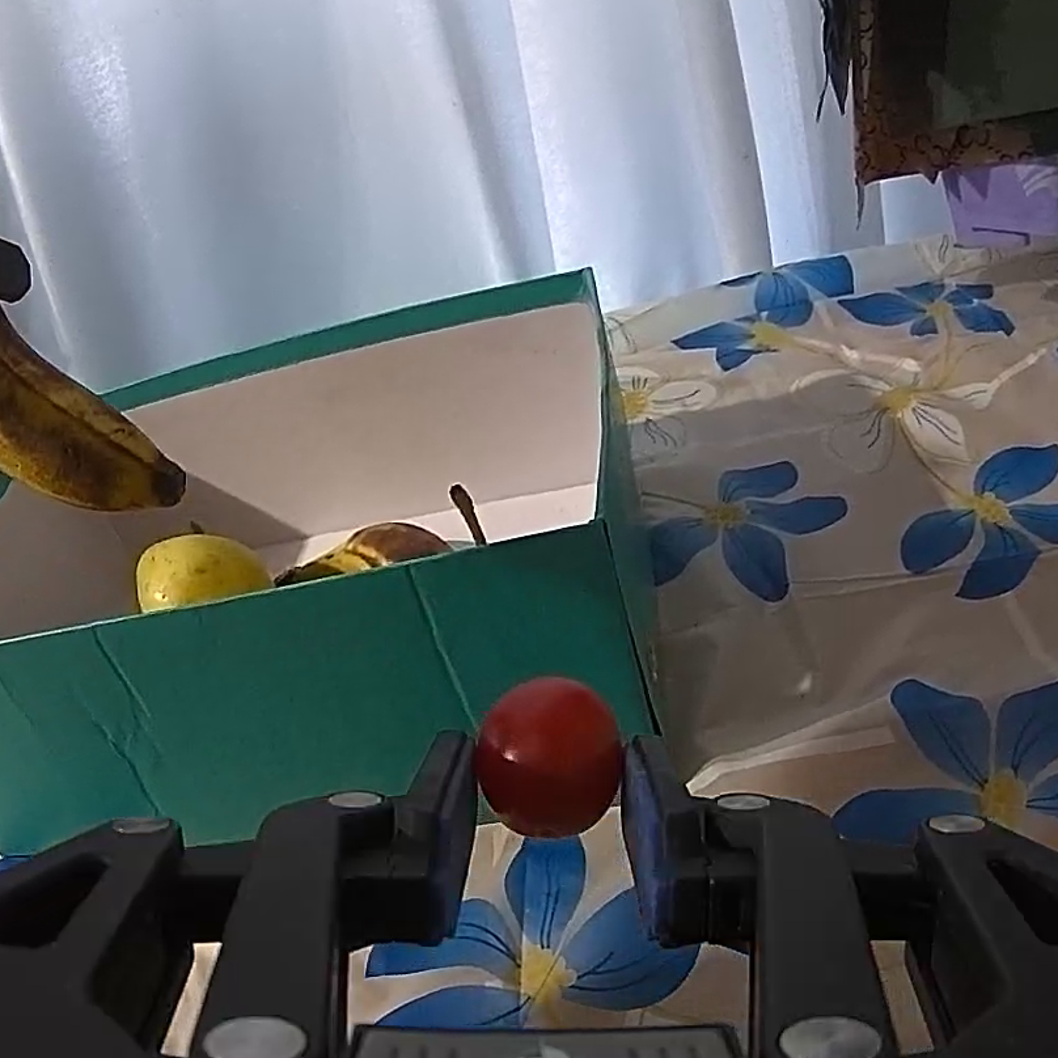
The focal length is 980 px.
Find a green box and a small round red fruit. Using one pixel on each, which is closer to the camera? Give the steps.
Green box: at (55, 709), depth ≈ 29.6 cm
Small round red fruit: at (549, 756), depth ≈ 12.7 cm
Compare the depths: 12.7 < 29.6
Closer: small round red fruit
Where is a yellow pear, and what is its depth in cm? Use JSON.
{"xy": [186, 567], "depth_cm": 40.2}
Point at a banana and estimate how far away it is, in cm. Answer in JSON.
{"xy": [4, 402], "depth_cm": 26.5}
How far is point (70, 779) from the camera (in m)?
0.32
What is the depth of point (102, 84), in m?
0.53
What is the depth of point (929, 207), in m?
0.67
